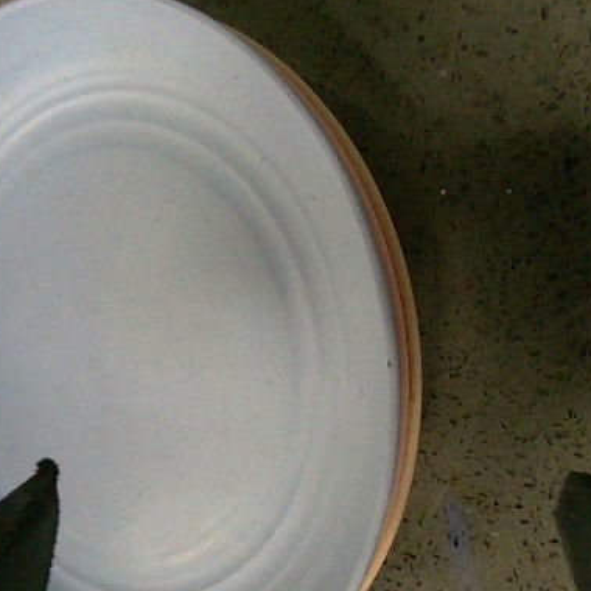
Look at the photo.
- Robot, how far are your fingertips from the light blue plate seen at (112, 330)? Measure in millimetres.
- 117 mm
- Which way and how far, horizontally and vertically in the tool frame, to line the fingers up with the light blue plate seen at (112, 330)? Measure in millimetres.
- left by 53 mm and down by 25 mm
